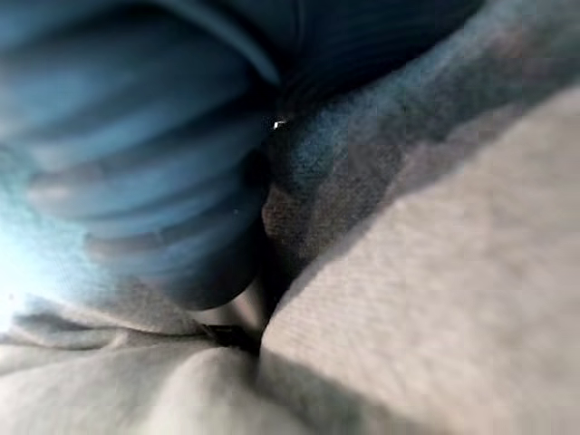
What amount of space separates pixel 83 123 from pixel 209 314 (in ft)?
0.148

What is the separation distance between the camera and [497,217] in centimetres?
3.2

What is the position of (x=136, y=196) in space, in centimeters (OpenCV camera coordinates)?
(-2.1, -0.5, 3.9)

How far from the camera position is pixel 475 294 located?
0.031 meters

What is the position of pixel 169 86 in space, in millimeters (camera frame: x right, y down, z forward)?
(-13, -17, 33)

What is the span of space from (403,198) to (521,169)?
0.048ft

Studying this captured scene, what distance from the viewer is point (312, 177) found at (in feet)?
0.207

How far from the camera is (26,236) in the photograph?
0.047 metres

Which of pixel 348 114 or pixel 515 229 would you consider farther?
pixel 348 114

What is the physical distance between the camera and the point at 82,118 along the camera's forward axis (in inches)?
1.25

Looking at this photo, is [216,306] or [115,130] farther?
[216,306]

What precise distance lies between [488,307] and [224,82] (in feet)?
0.137

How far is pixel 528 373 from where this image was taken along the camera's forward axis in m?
0.026

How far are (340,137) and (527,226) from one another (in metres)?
0.039

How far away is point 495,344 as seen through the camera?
2.9 cm

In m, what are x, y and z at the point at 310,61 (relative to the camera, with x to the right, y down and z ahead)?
(0.005, -0.032, 0.053)

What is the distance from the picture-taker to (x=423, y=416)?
0.117ft

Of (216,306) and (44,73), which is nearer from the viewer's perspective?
(44,73)

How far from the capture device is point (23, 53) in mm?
27

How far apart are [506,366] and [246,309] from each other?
0.047 meters

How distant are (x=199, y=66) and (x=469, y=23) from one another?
0.157 ft
